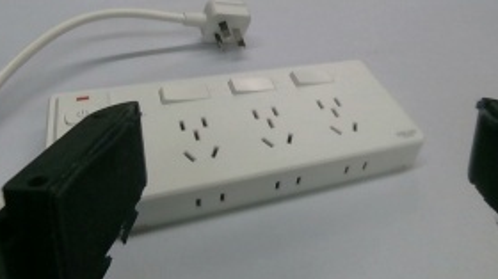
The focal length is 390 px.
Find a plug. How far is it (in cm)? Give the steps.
Location: (221, 23)
Edges: (191, 24), (248, 24)
Span in pixels = 248 − 191 = 57 px
Actual span ≈ 4.6 cm
Depth = focal length × actual span / span in pixels = 390 × 4.6 / 57 = 31.5 cm
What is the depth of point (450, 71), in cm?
34.6
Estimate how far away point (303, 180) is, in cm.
21.8
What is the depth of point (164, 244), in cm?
19.3
